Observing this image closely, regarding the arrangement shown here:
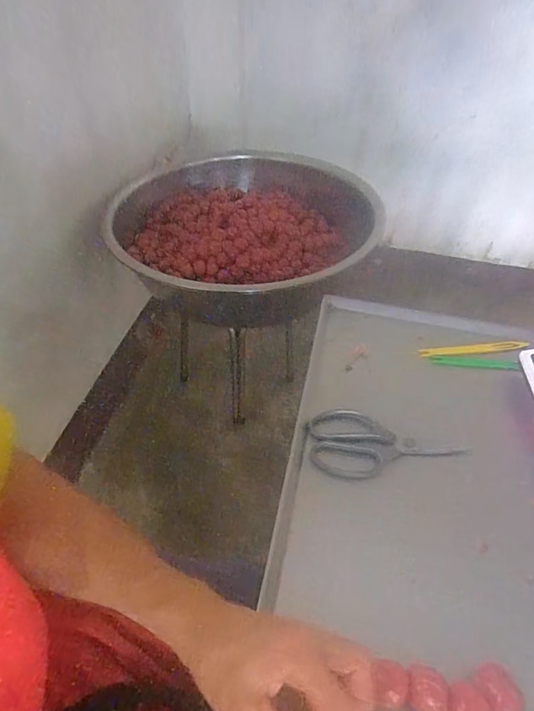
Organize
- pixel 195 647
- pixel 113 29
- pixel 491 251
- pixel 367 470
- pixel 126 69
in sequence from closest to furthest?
pixel 195 647, pixel 367 470, pixel 113 29, pixel 126 69, pixel 491 251

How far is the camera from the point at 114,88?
1.252 metres

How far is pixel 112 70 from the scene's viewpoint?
1.254m

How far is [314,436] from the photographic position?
1.835 feet

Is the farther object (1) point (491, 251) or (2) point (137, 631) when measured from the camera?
(1) point (491, 251)

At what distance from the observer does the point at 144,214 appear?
46.68 inches

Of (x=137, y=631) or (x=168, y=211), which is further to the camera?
(x=168, y=211)

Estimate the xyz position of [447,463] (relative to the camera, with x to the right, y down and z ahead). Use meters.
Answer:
(0.226, 0.135, 0.545)

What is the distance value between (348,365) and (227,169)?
88.9 cm

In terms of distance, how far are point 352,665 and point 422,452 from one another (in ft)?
0.925

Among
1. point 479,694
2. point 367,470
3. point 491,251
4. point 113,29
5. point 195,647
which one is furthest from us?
point 491,251

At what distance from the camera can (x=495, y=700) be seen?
0.363 m

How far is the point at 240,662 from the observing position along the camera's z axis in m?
0.306

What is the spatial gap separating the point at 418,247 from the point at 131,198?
4.288ft

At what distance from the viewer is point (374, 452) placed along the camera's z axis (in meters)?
0.544

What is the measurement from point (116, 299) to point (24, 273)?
0.237 metres

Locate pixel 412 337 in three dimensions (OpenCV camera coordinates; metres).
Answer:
(0.231, -0.029, 0.690)

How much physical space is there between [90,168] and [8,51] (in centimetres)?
28.0

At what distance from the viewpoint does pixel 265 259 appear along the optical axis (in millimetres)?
1082

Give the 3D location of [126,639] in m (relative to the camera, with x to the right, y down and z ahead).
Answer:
(-0.128, 0.257, 0.395)

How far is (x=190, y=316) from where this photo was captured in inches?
44.73

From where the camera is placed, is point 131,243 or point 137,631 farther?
point 131,243

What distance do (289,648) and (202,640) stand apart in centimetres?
6.4
